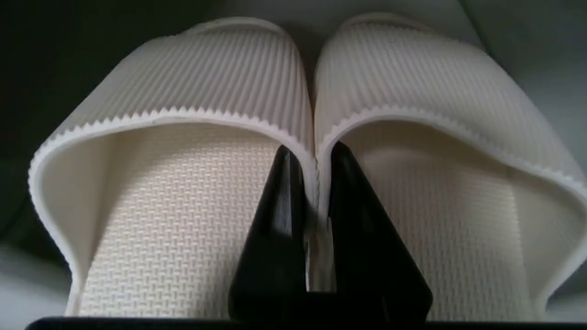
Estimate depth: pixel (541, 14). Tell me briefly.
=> Approximately 0.194 meters.
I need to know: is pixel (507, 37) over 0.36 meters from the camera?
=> No.
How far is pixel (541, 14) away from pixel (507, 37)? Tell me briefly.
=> Close to 0.027 meters.
